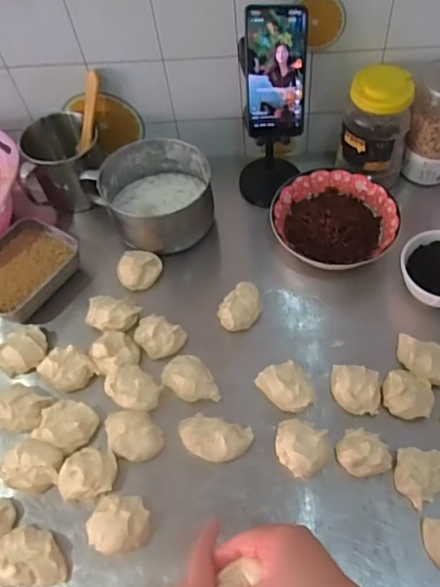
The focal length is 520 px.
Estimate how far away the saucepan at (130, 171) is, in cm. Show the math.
Edge pixels: (80, 181), (211, 182)
True size across the view ~ 18.3 cm
Size in pixels = sqrt((211 - 80)**2 + (182 - 181)**2) = 131 px
Distance from the camera = focal length * true size / size in pixels = 520 * 18.3 / 131 = 72.6 cm
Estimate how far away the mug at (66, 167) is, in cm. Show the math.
Edge pixels: (60, 111), (61, 210)
True size across the view ~ 14.4 cm
Size in pixels = sqrt((61 - 60)**2 + (210 - 111)**2) = 99 px
Distance from the camera = focal length * true size / size in pixels = 520 * 14.4 / 99 = 75.6 cm
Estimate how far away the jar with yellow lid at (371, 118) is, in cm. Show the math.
Edge pixels: (396, 65), (373, 180)
True size across the view ~ 16.9 cm
Size in pixels = sqrt((396 - 373)**2 + (180 - 65)**2) = 117 px
Distance from the camera = focal length * true size / size in pixels = 520 * 16.9 / 117 = 75.1 cm
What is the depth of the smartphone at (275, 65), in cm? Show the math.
Edge pixels: (279, 5), (279, 141)
True size across the view ~ 17.6 cm
Size in pixels = 141 - 5 = 136 px
Distance from the camera = focal length * true size / size in pixels = 520 * 17.6 / 136 = 67.3 cm
